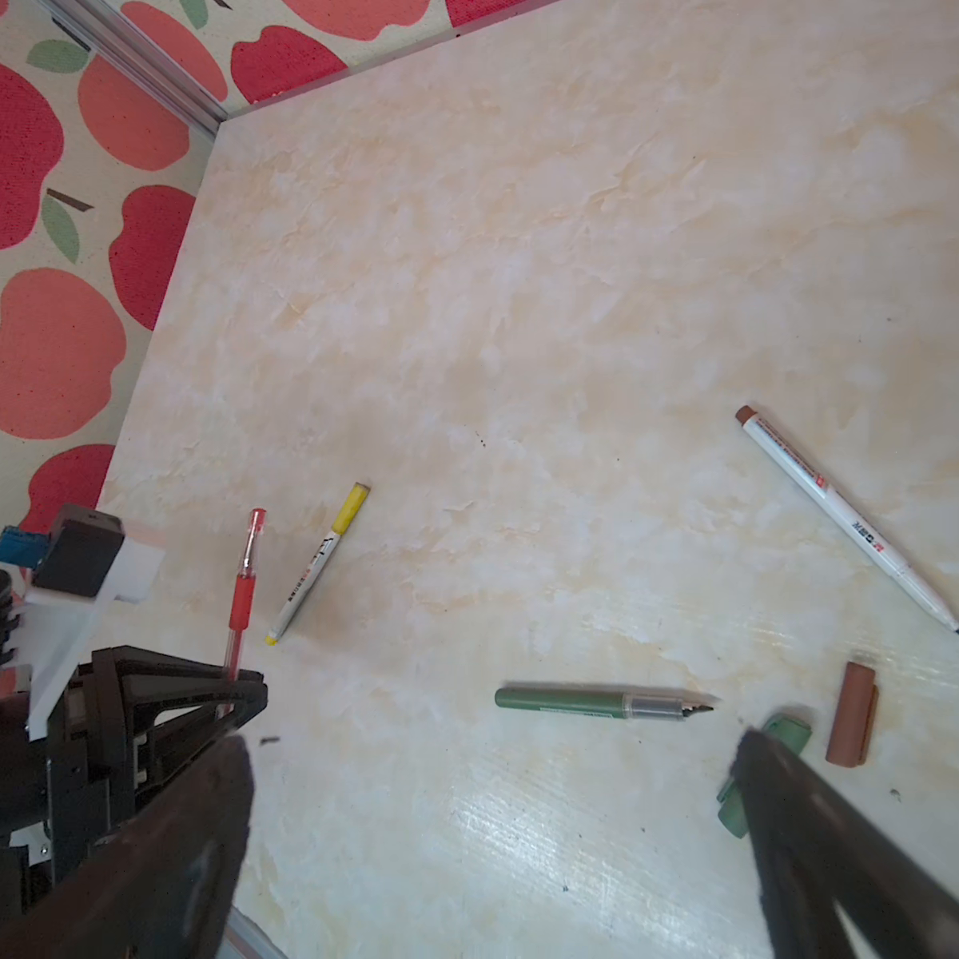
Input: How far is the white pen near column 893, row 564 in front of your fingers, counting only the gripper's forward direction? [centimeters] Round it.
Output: Still 13 centimeters.
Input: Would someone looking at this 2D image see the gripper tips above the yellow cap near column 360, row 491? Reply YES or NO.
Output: NO.
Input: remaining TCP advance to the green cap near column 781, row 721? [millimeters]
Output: About 108 millimeters along the axis.
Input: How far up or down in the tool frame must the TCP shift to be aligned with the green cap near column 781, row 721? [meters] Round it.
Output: The gripper's vertical error to the green cap near column 781, row 721, expressed in its own frame, is 0.13 meters down.
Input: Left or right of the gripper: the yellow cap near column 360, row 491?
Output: Left, I think.
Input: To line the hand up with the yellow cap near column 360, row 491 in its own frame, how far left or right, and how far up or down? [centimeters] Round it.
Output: The alignment correction needed for the yellow cap near column 360, row 491 in the gripper frame is 10 centimeters left and 12 centimeters down.
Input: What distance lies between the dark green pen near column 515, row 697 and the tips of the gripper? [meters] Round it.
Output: 0.24 meters away.
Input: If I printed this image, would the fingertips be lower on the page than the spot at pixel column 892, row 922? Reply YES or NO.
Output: NO.
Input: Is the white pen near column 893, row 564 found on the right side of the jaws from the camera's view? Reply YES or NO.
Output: YES
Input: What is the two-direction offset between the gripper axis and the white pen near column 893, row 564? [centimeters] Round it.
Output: To center the white pen near column 893, row 564 on the tool axis, the gripper moves 18 centimeters right and 6 centimeters down.
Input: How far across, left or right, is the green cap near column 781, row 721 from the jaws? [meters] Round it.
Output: My estimate is 0.14 meters right.
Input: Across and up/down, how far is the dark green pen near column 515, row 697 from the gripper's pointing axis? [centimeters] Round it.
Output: Move the gripper 2 centimeters right and 17 centimeters down.
